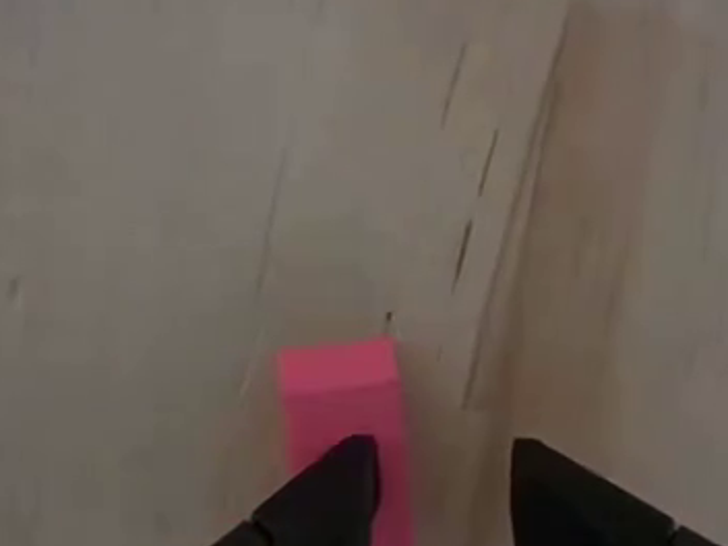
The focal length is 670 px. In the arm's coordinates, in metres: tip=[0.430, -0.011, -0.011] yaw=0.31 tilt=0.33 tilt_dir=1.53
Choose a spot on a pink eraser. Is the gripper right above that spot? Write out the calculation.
Pink eraser: pixel (340, 387)
Going straight down, the gripper lands at: (450, 476)
Offset right in the image ≈ -0.018 m
Offset up in the image ≈ 0.015 m
Image right, in the arm's axes = (cos(yaw), sin(yaw)) = (cos(0.31), sin(0.31)) = (0.952, 0.305)
Image up, in the arm's axes = (-sin(yaw), cos(yaw)) = (-0.305, 0.952)
Move = offset right * image right + offset up * image up = -0.018 * (0.952, 0.305) + 0.015 * (-0.305, 0.952) = (-0.022, 0.009) m
Target = tip + move = (0.430, -0.011) + (-0.022, 0.009) = (0.408, -0.002) m
Distance to move = sqrt((-0.022)^2 + 0.009^2) = 0.024 m
Lined up (within 0.02 m)? 0.024 >= 0.02, so no
